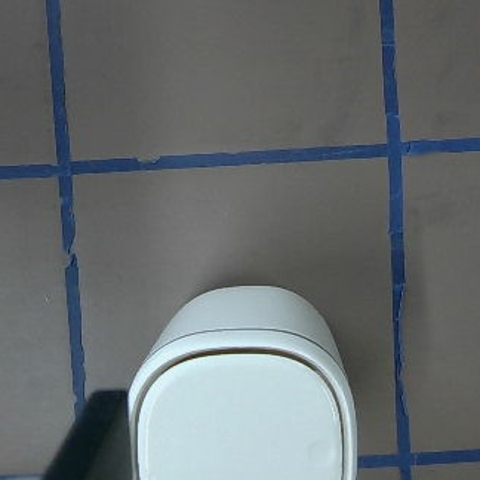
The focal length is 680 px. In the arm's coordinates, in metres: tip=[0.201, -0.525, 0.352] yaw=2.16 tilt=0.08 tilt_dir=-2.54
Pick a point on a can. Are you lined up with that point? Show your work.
Can: pixel (242, 420)
Where the gripper would land: (302, 225)
Gap right in the picture ≈ -0.038 m
Gap up in the picture ≈ -0.093 m
Picture right, in the arm's axes = (cos(yaw), sin(yaw)) = (cos(2.16), sin(2.16)) = (-0.556, 0.831)
Picture up, in the arm's axes = (-sin(yaw), cos(yaw)) = (-0.831, -0.556)
Move = gap right · picture right + gap up · picture up = -0.038 · (-0.556, 0.831) + (-0.093) · (-0.831, -0.556) = (0.098, 0.020) m
New position = tip + move = (0.201, -0.525) + (0.098, 0.020) = (0.299, -0.505) m
Length of the move = √(0.098² + 0.020²) = 0.100 m
Lined up (within 0.02 m)? 0.100 ≥ 0.02, so no
